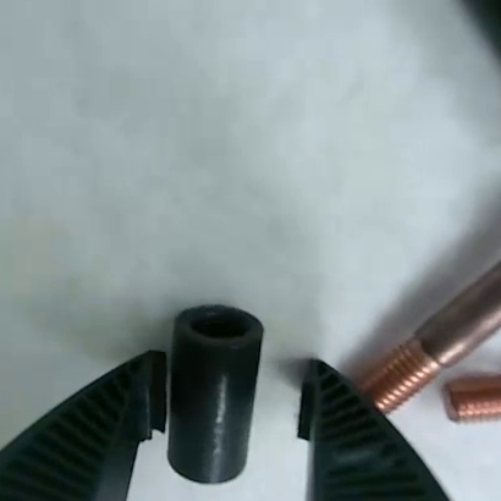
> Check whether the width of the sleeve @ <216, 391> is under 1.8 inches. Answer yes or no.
yes
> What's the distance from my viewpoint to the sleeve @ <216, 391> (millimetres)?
120
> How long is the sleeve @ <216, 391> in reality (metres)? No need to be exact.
0.04
